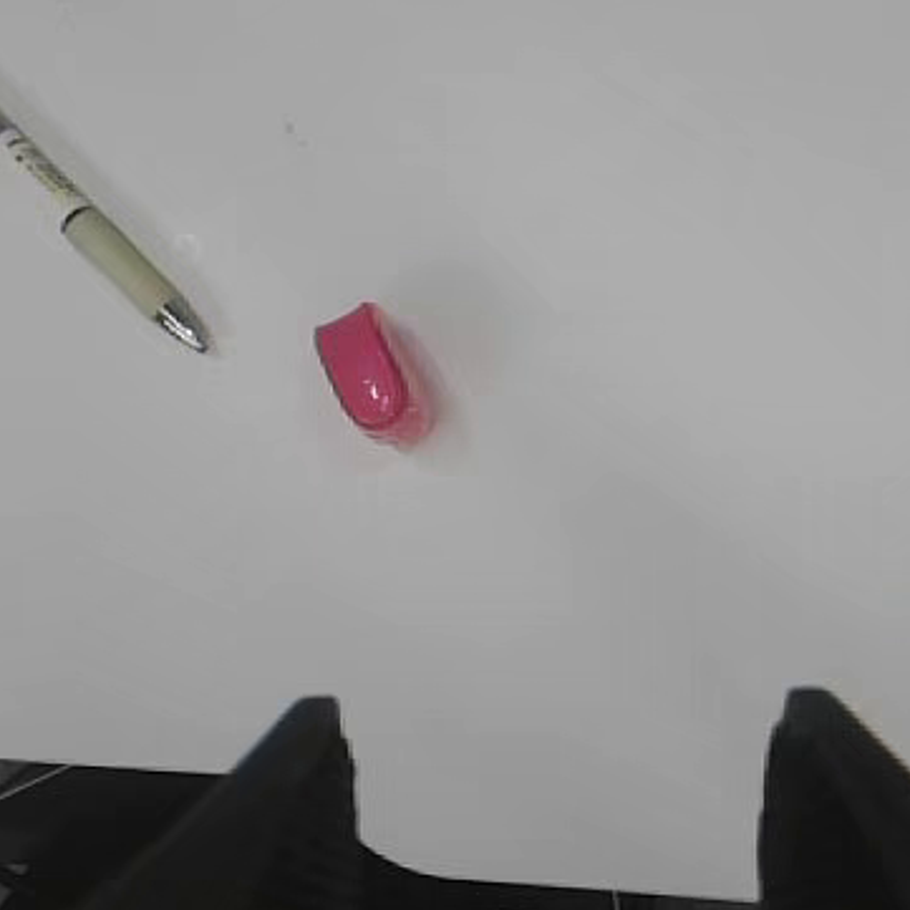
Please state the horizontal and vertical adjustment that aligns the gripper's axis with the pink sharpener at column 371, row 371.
4.4 cm left, 4.0 cm down
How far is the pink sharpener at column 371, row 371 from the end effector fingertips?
22.2 cm
